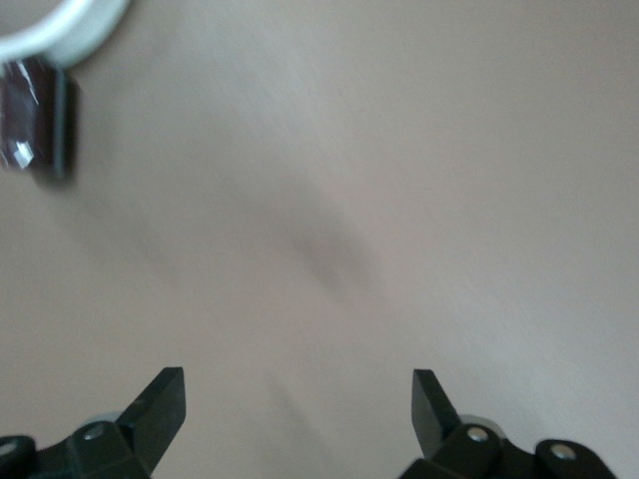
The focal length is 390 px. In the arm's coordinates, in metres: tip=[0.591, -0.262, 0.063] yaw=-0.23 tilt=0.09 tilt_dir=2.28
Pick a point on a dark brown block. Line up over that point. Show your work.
Dark brown block: pixel (40, 120)
Spot straight below the gripper: (313, 343)
Gap right in the image ≈ -0.154 m
Gap up in the image ≈ 0.134 m
Image right, in the arm's axes = (cos(yaw), sin(yaw)) = (cos(-0.23), sin(-0.23)) = (0.974, -0.228)
Image up, in the arm's axes = (-sin(yaw), cos(yaw)) = (0.228, 0.974)
Move = gap right * image right + gap up * image up = -0.154 * (0.974, -0.228) + 0.134 * (0.228, 0.974) = (-0.119, 0.166) m
Goal = tip + move = (0.591, -0.262) + (-0.119, 0.166) = (0.472, -0.096) m
Length of the move = sqrt((-0.119)^2 + 0.166^2) = 0.204 m
Lined up before moving (within 0.02 m)? 0.204 >= 0.02, so no
